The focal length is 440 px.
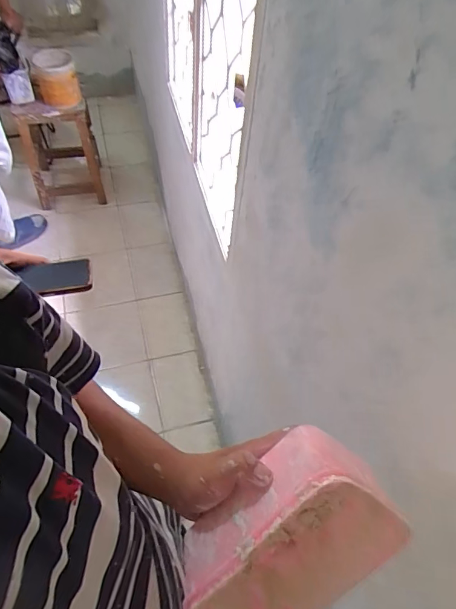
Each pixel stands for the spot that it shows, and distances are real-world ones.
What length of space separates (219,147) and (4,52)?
1.00m

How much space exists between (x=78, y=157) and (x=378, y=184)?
1.93 m

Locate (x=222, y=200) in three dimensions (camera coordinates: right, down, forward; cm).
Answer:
(-1.5, -26.7, 113.8)

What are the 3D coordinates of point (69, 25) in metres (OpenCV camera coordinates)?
(-0.756, -1.326, 2.116)

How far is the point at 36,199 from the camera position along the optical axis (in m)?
2.03

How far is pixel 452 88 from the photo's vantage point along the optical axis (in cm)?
31.8

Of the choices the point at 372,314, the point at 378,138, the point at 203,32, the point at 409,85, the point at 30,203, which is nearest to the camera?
the point at 409,85

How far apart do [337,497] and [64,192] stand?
6.539 feet

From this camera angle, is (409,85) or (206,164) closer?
(409,85)

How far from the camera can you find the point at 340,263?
0.52 metres

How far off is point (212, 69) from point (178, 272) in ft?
3.67

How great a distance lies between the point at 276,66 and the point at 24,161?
165.8 cm

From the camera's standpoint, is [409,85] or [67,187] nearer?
[409,85]

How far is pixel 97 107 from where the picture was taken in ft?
7.61

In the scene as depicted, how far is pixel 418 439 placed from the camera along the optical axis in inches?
16.76

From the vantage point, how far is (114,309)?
183.3cm

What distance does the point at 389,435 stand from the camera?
46.8cm

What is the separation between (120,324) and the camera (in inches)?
71.28

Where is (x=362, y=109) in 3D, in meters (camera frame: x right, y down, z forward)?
(0.129, -0.187, 0.426)

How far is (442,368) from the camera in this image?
1.258 feet

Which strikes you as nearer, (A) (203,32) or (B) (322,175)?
(B) (322,175)

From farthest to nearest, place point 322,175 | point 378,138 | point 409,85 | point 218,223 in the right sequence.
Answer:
point 218,223 → point 322,175 → point 378,138 → point 409,85

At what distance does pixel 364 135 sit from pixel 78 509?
0.40 metres
